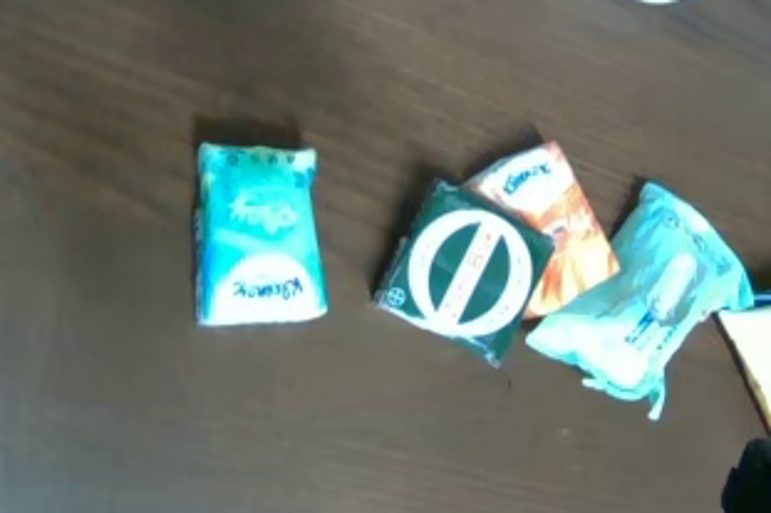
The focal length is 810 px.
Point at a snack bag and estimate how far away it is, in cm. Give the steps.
Location: (531, 184)
Opposite edges: (506, 158), (575, 296)
Size in the image = √((575 − 506)² + (296 − 158)²) = 154 px
Actual size ≈ 7.3 cm
Depth = focal length × actual size / size in the image = 810 × 7.3 / 154 = 38.4 cm
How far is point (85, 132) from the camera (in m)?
0.350
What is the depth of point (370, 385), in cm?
37.0
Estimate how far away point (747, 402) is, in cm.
44.4
